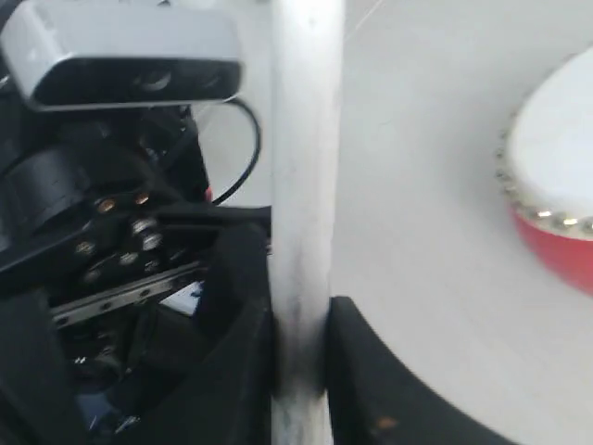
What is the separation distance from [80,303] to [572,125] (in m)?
0.224

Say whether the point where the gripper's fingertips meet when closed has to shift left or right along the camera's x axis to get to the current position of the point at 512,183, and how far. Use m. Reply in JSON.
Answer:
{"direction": "right", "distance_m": 0.106}

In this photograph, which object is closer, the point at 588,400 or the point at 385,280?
the point at 588,400

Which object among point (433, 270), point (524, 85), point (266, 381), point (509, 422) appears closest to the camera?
point (266, 381)

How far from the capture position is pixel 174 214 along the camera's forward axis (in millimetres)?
190

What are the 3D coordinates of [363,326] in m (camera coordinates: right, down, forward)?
(0.015, 0.026, 0.098)

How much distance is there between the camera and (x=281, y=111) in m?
0.087

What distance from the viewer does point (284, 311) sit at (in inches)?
3.83

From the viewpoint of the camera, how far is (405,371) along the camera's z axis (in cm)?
8.2

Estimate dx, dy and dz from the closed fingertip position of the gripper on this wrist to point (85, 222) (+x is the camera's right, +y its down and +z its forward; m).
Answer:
(-0.081, -0.026, 0.053)

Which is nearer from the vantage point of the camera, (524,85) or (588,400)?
(588,400)

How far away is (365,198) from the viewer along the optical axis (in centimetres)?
46.4

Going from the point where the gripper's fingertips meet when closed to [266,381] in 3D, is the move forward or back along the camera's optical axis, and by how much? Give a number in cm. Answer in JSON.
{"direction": "back", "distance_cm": 2.2}

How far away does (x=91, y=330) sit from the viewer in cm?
17.8

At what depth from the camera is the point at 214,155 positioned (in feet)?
2.752

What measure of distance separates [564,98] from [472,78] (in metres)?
0.237

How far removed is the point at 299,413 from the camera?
0.102m

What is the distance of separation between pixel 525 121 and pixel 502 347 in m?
0.146

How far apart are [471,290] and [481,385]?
65 millimetres

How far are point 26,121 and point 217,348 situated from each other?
15.0cm

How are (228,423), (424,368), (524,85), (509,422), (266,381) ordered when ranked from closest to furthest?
(228,423) < (266,381) < (509,422) < (424,368) < (524,85)

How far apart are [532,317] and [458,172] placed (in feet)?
0.471

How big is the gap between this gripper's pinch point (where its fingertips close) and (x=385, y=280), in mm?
281

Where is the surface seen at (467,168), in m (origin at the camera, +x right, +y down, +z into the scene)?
(0.146, -0.030, 0.390)

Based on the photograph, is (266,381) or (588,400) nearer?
(266,381)

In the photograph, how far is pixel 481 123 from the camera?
40.6 centimetres

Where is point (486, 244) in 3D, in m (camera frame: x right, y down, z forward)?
(0.141, 0.030, 0.339)
